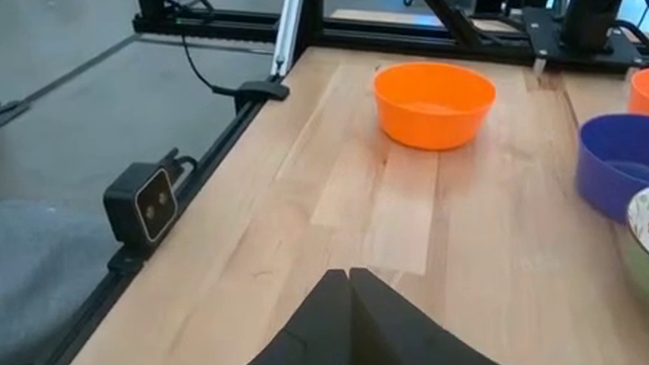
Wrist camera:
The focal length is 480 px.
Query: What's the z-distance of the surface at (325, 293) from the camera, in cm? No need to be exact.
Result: 9 centimeters
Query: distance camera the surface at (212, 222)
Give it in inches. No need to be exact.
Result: 15 inches
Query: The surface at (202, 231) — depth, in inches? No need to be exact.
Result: 14 inches
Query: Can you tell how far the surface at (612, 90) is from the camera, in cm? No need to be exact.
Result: 58 centimeters
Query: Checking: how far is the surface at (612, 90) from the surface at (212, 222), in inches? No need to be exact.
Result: 19 inches
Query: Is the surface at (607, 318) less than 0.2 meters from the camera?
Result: No
